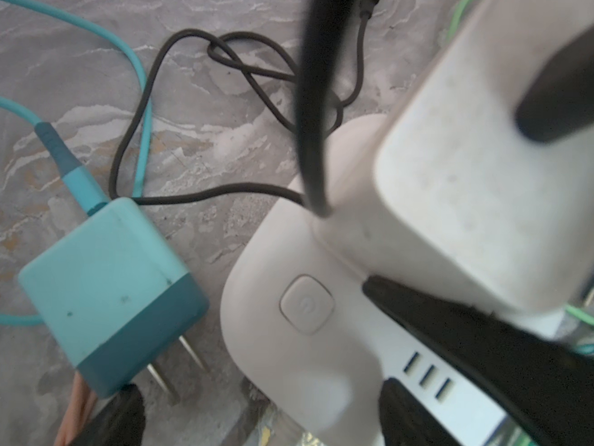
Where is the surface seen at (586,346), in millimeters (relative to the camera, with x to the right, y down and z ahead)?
(128, 52, 154)

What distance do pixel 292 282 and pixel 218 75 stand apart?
0.319ft

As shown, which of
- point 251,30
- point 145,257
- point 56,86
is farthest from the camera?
point 251,30

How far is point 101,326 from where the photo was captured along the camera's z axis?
0.272ft

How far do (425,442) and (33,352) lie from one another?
0.135 meters

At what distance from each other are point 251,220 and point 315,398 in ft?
0.224

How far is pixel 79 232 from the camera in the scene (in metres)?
0.087

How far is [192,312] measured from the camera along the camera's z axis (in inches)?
3.67

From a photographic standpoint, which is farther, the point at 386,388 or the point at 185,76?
the point at 185,76

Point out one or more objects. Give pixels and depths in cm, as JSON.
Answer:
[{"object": "teal charger", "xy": [111, 292], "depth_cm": 8.5}, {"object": "white plug", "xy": [492, 181], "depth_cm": 5.7}, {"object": "white socket strip", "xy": [303, 353], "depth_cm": 9.9}]

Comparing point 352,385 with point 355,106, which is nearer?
point 352,385

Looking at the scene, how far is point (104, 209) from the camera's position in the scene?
0.294 feet

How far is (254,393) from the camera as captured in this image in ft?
0.402

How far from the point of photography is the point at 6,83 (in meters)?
0.117

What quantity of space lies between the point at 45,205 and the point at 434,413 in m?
0.162

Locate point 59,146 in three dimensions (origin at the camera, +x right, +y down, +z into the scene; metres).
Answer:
(-0.084, -0.025, 0.098)

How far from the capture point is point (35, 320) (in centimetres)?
10.8

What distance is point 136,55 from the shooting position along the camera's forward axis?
0.131 meters
